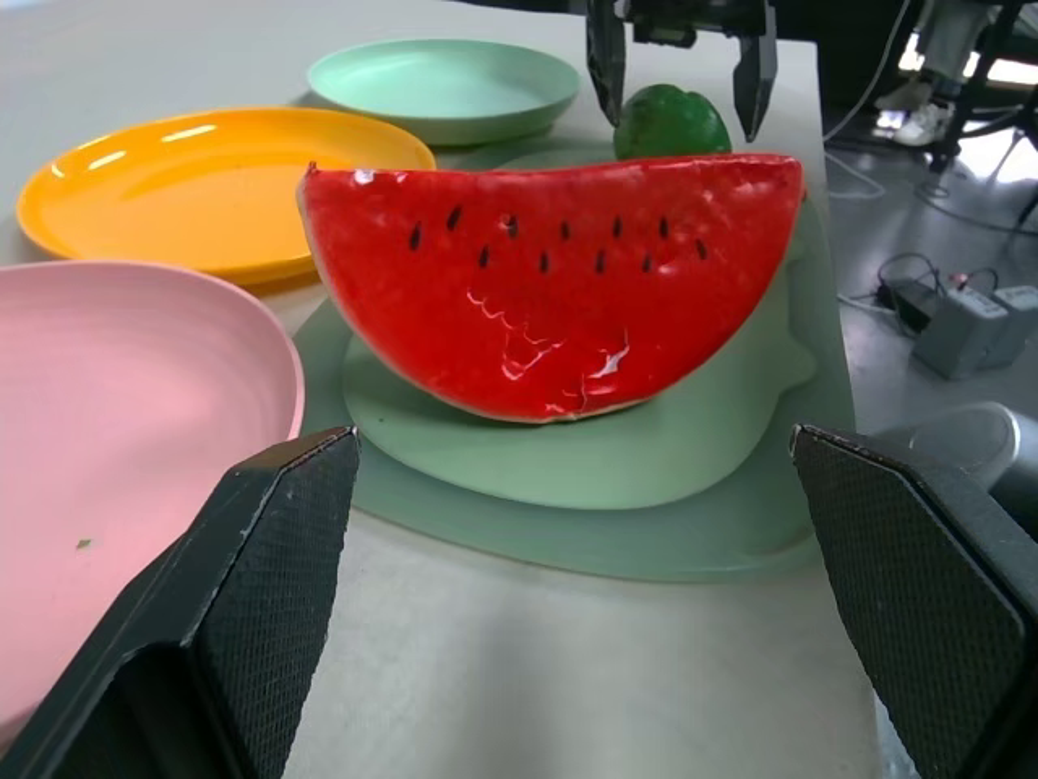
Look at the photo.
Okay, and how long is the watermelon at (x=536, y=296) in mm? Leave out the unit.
134
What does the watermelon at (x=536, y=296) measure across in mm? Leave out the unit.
76
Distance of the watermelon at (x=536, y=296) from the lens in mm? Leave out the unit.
195
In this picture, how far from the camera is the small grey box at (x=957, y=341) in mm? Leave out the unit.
1352
